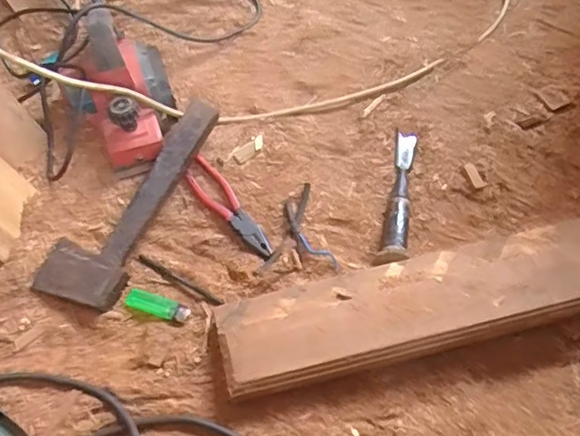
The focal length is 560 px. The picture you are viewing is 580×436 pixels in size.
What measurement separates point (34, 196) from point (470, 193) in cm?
62.3

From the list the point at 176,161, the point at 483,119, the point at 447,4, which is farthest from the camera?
the point at 447,4

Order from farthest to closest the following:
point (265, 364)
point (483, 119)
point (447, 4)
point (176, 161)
point (447, 4)
point (483, 119)
point (176, 161)
point (265, 364)

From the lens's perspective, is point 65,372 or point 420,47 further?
point 420,47

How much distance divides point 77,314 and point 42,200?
6.93 inches

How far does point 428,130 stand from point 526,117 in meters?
0.17

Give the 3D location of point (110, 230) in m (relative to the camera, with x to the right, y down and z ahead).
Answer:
(-0.252, 0.018, 0.790)

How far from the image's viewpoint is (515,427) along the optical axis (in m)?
0.67

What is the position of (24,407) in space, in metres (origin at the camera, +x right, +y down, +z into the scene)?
(-0.318, 0.227, 0.673)

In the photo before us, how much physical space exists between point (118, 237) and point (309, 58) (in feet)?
1.47

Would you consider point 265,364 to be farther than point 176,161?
No

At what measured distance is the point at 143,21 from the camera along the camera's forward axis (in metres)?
0.98

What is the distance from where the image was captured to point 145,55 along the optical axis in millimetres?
876

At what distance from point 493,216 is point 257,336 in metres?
0.39

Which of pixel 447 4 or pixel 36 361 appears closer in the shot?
pixel 36 361

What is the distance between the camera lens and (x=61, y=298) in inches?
28.64

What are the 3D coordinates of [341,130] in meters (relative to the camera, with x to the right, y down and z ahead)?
(0.080, -0.138, 0.882)

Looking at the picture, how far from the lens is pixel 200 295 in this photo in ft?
2.44

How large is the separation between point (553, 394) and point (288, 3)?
76.2 cm

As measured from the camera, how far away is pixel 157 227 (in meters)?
0.79

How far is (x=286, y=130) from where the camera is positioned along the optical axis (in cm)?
87.1

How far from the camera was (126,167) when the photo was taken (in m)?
0.83

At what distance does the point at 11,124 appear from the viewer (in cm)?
81.0
